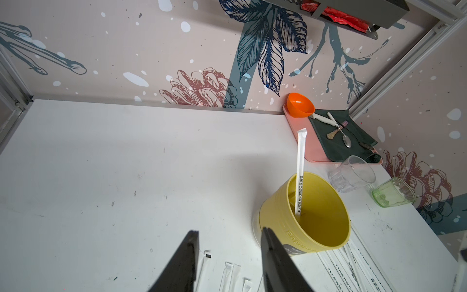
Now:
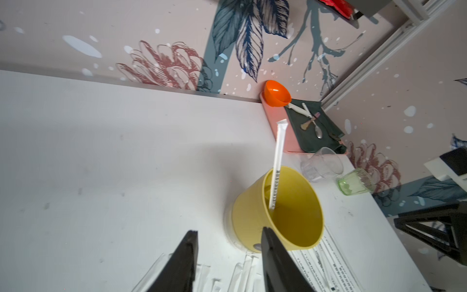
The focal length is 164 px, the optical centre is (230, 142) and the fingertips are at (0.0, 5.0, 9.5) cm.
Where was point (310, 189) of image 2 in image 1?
[334, 193]
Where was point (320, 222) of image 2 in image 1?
[347, 223]
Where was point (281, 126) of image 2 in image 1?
[301, 134]
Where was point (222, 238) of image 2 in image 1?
[251, 240]
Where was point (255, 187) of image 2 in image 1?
[280, 193]
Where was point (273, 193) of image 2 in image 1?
[298, 199]
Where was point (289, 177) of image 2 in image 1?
[314, 183]
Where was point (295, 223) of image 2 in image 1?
[323, 228]
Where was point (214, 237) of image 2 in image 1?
[243, 240]
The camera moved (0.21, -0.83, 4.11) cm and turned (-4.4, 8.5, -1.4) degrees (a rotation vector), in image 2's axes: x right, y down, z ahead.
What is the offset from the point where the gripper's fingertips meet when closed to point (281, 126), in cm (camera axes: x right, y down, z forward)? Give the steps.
Match in image 1: (301, 134)
Lens distortion: small
With the camera's turn undone = (301, 134) rotated by (4.4, -8.5, 1.4) degrees = (274, 123)
Disparity in x = 274 − 281 = -7 px, too small to triangulate
Estimated depth ≈ 22.8 cm
Right of the camera = (x − centre x) × depth / focal length = (281 − 230) × 22.8 / 164 = 7.1 cm
Down from the camera = (y − centre y) × depth / focal length = (126 − 142) × 22.8 / 164 = -2.2 cm
From the fingertips = (right, down, depth) − fingertips = (7.1, -2.2, 22.8) − (0.0, 5.0, 9.5) = (7.1, -7.2, 13.3) cm
Between the fingers? no
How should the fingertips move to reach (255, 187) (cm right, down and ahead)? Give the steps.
Match in image 1: (280, 193)
Lens distortion: small
With the camera's turn undone = (280, 193) rotated by (4.4, -8.5, 1.4) degrees = (253, 179)
Disparity in y = 179 − 187 = -8 px, too small to triangulate
Estimated depth ≈ 26.9 cm
Right of the camera ≈ 4.1 cm
Down from the camera ≈ 6.8 cm
From the fingertips = (right, down, depth) − fingertips = (4.1, 6.8, 26.9) − (0.0, 5.0, 9.5) = (4.1, 1.8, 17.4) cm
Between the fingers? no
